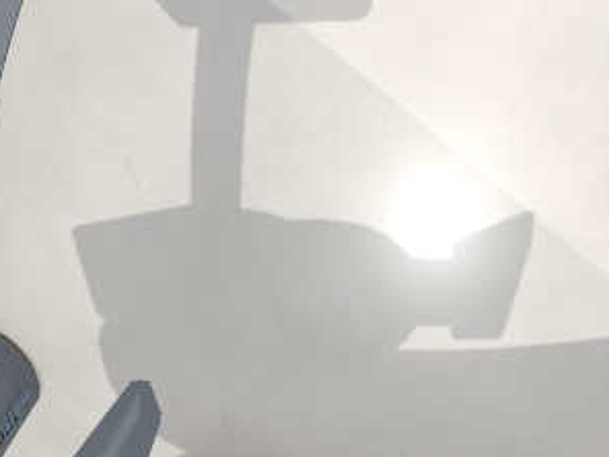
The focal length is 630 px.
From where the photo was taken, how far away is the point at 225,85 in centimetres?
19.7

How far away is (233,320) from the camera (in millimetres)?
247

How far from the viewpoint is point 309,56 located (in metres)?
0.187

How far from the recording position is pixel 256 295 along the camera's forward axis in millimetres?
238

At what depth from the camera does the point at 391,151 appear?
0.646 feet

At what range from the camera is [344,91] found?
19.0 centimetres
